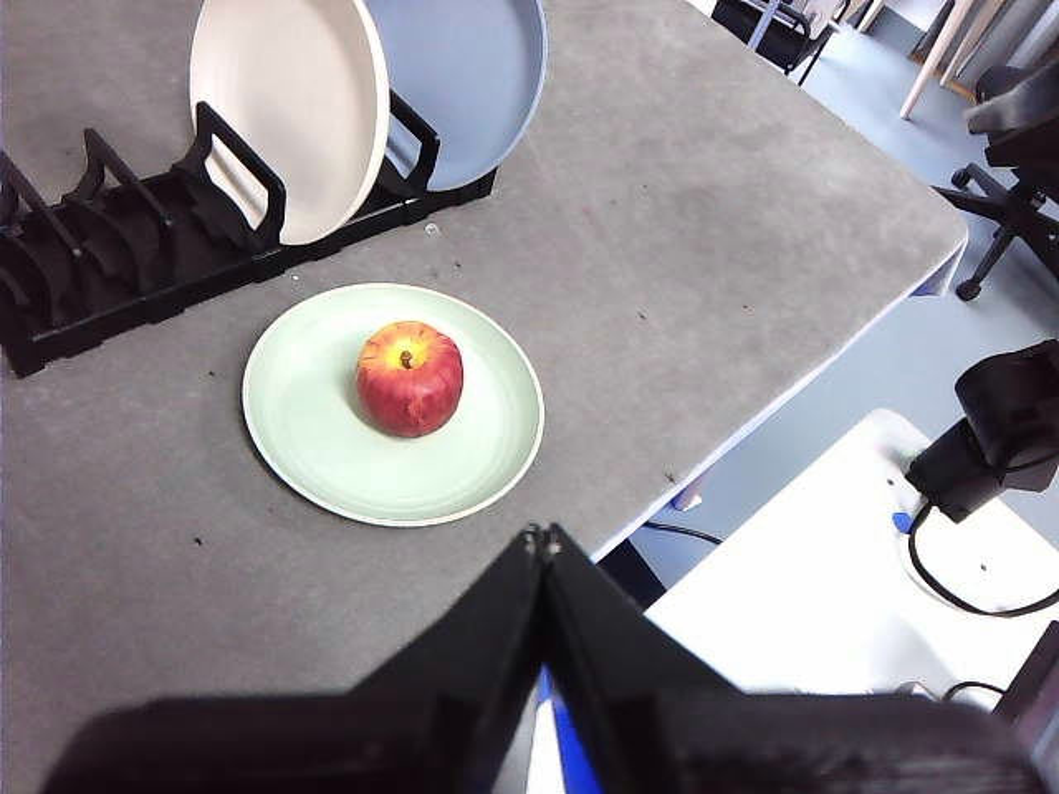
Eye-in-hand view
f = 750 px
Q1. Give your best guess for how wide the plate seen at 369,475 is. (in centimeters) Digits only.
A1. 19.9

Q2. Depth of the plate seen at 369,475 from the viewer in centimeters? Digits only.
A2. 49.0

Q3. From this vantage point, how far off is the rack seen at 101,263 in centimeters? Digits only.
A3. 50.4

